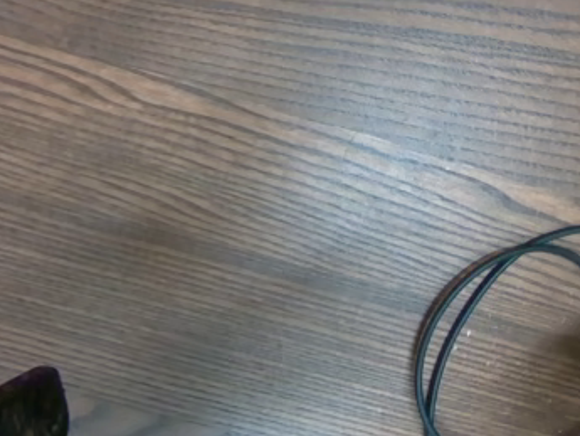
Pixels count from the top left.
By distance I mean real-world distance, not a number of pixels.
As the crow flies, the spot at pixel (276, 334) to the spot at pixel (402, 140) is 12 centimeters.
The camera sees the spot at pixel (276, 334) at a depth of 28 centimeters.
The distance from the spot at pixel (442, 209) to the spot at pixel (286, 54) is 11 centimeters.
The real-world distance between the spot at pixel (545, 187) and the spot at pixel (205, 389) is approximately 21 centimeters.
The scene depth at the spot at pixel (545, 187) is 28 centimeters.
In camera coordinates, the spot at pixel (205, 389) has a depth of 28 centimeters.
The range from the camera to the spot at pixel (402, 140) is 28 centimeters.
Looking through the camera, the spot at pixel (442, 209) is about 28 centimeters away.
